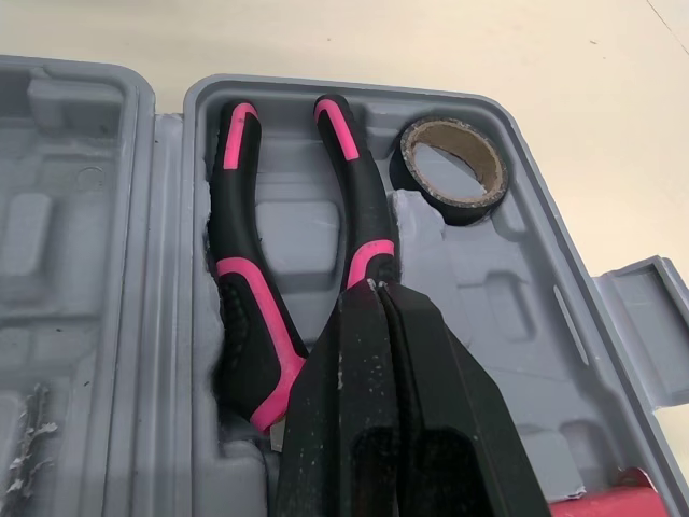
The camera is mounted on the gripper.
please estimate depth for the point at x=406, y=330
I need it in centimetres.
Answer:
roughly 7.1 cm
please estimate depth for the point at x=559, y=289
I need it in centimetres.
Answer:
roughly 13.1 cm
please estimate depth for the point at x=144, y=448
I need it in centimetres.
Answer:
roughly 8.4 cm
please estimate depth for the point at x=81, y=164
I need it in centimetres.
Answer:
roughly 12.1 cm
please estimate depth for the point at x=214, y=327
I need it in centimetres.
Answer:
roughly 10.0 cm
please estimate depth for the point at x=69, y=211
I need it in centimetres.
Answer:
roughly 11.3 cm
